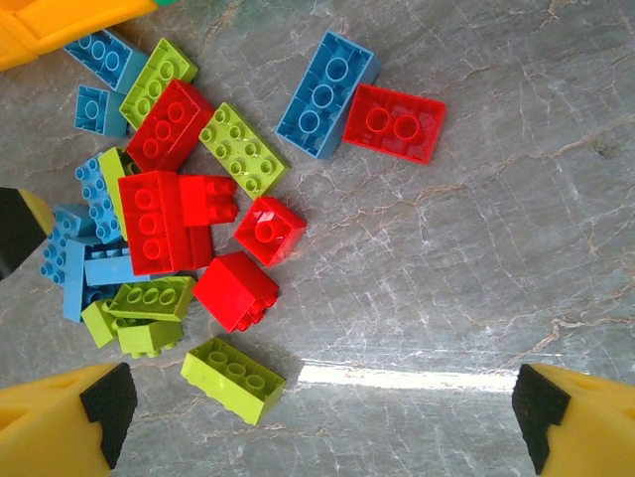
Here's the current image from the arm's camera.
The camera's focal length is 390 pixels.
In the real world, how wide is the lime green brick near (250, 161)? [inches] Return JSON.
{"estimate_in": 1.2}
